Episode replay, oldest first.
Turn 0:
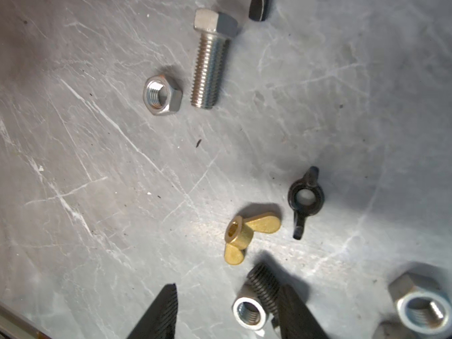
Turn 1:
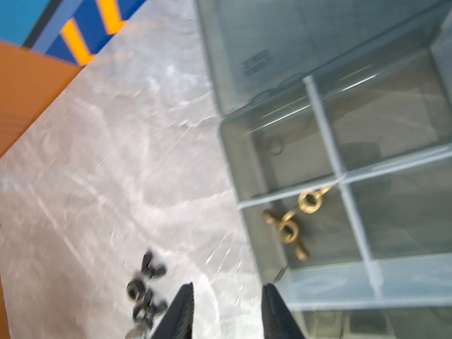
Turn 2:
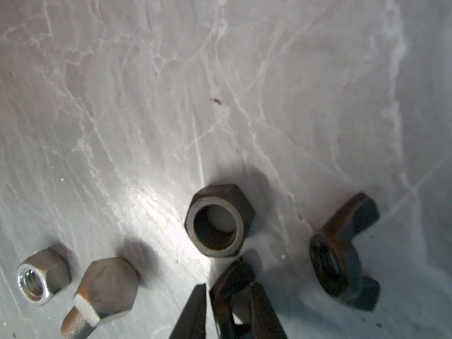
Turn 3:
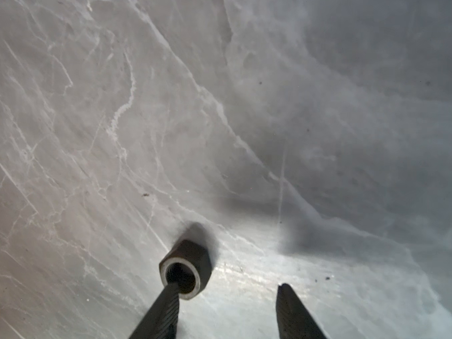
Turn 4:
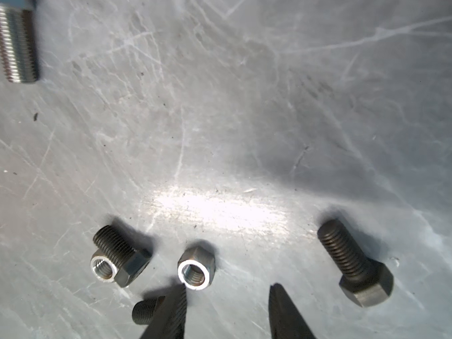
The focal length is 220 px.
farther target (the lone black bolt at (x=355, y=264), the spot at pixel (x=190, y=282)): the spot at pixel (x=190, y=282)
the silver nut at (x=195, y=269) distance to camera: 6 in
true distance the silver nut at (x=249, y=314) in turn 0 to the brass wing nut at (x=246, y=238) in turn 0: 2 in
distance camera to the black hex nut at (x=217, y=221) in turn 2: 4 in
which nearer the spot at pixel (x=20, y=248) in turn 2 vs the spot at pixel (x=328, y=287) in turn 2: the spot at pixel (x=328, y=287) in turn 2
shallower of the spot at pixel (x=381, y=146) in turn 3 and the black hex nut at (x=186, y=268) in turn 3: the spot at pixel (x=381, y=146) in turn 3
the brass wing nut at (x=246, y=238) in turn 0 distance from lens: 6 in
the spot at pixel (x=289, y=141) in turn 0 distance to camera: 5 in
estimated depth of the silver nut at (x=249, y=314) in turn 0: 6 in
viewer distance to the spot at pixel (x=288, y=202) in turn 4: 5 in
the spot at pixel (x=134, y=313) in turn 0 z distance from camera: 8 in
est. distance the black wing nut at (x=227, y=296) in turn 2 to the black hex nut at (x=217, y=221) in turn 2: 1 in
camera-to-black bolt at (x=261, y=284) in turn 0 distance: 6 in
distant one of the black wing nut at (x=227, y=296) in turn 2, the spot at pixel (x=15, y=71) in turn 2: the spot at pixel (x=15, y=71) in turn 2
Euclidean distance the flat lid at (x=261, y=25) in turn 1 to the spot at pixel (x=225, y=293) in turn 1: 10 in
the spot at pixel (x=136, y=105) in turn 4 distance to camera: 6 in
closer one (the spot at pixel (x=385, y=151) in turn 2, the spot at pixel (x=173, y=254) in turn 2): the spot at pixel (x=385, y=151) in turn 2
